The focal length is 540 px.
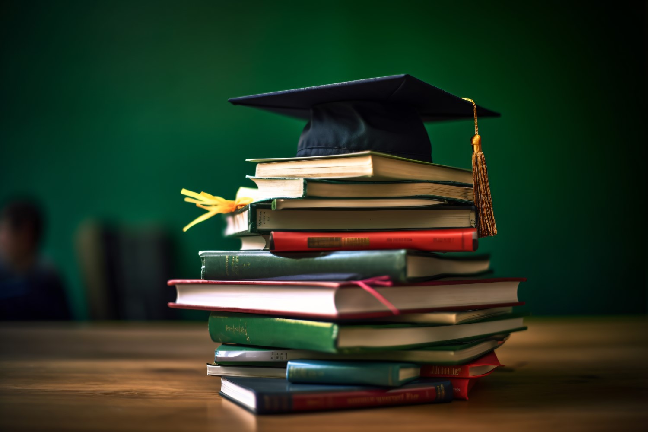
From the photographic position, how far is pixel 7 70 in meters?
2.47

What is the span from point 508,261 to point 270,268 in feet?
5.69

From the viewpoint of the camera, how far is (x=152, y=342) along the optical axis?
4.17 ft

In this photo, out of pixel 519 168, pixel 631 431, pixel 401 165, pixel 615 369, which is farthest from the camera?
pixel 519 168

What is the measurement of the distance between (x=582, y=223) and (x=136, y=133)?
1.95 metres

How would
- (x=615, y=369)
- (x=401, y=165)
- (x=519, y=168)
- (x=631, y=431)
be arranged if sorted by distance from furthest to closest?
(x=519, y=168), (x=615, y=369), (x=401, y=165), (x=631, y=431)

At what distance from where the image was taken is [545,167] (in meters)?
2.20

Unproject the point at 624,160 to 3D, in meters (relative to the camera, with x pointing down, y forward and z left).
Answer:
(-0.23, 2.19, -1.22)

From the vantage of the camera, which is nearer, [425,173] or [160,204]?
[425,173]

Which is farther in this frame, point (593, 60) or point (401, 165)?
point (593, 60)

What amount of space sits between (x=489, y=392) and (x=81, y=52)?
94.3 inches

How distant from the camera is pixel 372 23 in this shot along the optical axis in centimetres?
231

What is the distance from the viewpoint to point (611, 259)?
86.0 inches

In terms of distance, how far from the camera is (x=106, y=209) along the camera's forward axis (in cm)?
240

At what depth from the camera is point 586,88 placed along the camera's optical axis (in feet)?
7.25

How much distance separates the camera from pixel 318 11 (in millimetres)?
2334

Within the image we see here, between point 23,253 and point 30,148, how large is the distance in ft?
1.59

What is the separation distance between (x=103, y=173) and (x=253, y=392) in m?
2.08

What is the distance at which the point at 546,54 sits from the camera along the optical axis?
7.29 feet

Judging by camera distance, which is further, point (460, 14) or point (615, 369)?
point (460, 14)

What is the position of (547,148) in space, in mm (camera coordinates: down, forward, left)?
(-276, 2199, -911)

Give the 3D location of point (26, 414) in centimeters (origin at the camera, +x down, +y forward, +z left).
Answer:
(22, 61, 33)

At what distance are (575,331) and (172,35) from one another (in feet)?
6.55
